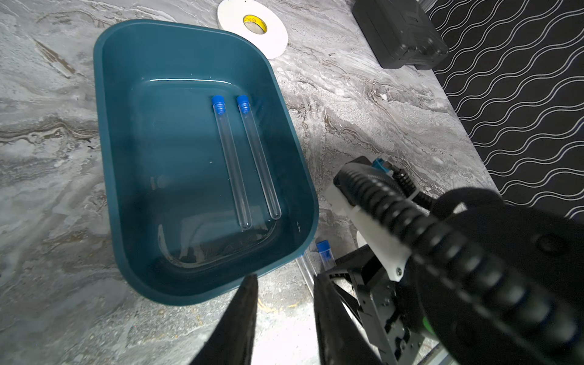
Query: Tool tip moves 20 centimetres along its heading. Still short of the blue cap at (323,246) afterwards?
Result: Nope
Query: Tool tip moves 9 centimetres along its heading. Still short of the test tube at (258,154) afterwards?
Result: Yep
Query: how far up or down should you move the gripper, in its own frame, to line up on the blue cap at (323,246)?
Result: Move 10.7 centimetres down.
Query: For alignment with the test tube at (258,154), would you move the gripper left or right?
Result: My answer: left.
